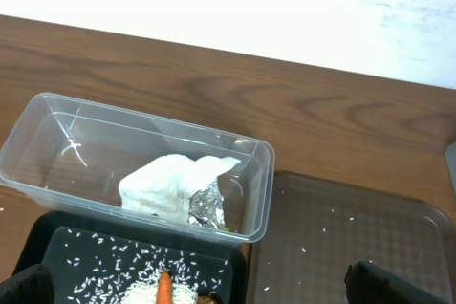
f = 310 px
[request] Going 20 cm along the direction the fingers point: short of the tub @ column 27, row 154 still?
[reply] yes
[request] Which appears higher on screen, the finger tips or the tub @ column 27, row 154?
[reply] the tub @ column 27, row 154
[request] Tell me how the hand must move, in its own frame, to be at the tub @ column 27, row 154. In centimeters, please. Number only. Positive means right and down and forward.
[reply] [-22.4, 8.5, 29.3]
